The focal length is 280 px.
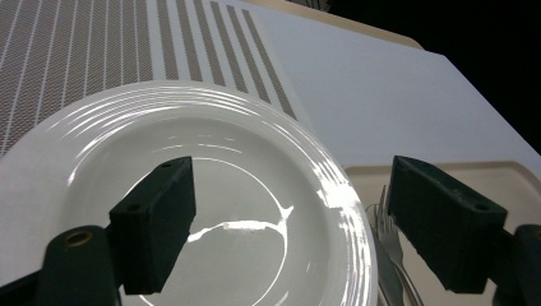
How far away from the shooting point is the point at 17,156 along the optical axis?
0.437 ft

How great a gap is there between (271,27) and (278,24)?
20 mm

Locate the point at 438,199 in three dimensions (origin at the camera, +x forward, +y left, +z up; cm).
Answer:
(7.2, -4.4, -1.2)

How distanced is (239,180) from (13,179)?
12.6 cm

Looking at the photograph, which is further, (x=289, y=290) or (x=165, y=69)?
(x=165, y=69)

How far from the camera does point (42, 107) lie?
0.190 meters

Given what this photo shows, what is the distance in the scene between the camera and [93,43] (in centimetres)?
24.1

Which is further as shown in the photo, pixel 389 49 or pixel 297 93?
pixel 389 49

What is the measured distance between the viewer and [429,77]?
20.76 inches

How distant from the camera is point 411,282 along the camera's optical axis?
0.718 feet

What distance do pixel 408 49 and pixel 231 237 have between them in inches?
22.79

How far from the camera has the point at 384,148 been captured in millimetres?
322

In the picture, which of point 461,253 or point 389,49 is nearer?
point 461,253

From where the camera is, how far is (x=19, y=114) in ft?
0.593

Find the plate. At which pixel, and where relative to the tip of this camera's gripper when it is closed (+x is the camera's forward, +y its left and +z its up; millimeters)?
(211, 166), offset (92, 53, -2)

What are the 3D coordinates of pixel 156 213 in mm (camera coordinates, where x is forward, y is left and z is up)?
(65, 27, -14)

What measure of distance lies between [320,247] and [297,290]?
31 millimetres

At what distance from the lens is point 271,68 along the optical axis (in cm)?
32.8

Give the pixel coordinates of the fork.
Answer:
(393,242)
